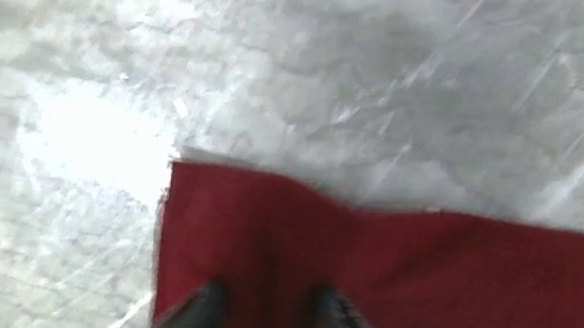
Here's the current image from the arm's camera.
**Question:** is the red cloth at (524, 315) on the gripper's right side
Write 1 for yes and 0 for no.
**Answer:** 1

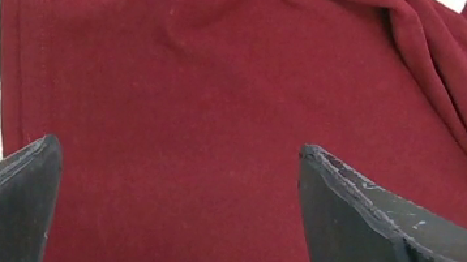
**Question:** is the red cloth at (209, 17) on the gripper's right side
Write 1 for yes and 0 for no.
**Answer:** 1

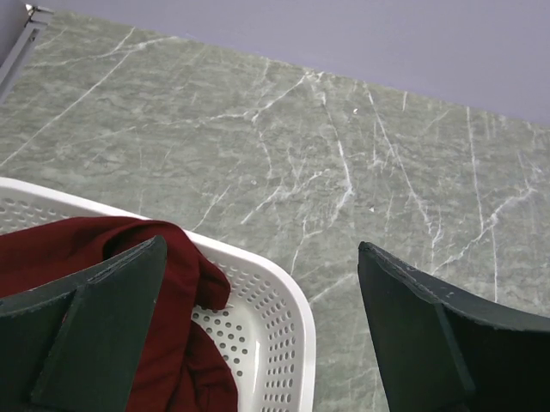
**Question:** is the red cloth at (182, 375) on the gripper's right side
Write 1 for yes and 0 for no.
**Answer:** 0

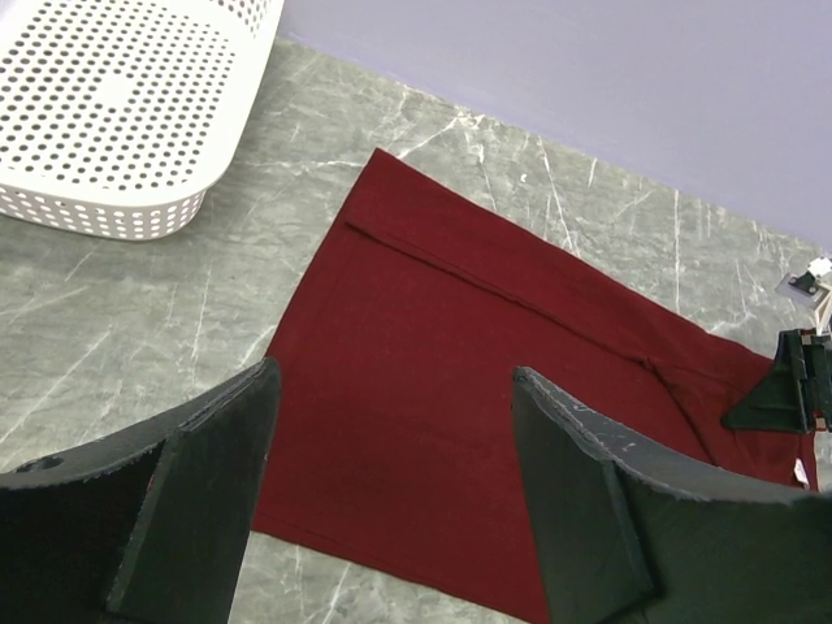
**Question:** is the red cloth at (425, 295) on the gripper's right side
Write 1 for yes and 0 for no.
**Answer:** 1

